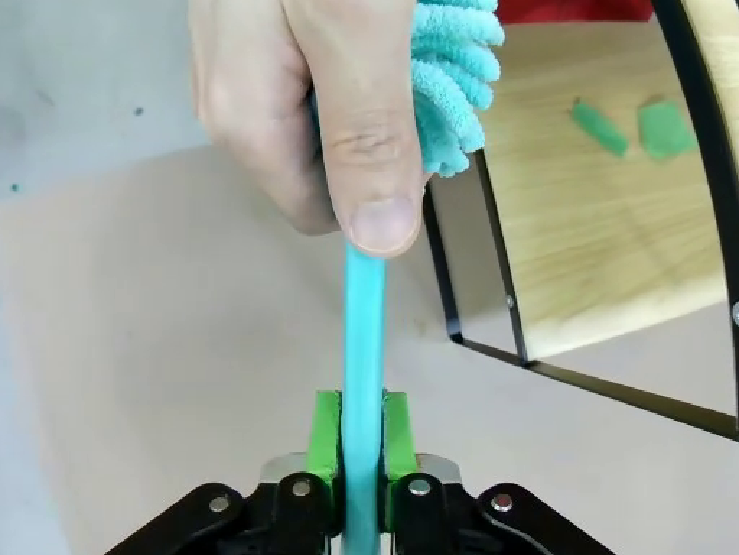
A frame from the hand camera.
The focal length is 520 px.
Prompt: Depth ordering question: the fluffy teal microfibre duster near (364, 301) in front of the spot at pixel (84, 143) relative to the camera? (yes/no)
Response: yes

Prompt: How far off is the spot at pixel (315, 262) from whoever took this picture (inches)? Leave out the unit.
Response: 17.1

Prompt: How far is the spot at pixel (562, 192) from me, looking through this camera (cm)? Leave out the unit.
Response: 29.1

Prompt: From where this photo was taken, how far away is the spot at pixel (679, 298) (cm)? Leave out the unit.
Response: 29.9

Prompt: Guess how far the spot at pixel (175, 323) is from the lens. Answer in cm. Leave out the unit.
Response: 42.1

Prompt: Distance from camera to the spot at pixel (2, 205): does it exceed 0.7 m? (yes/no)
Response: no

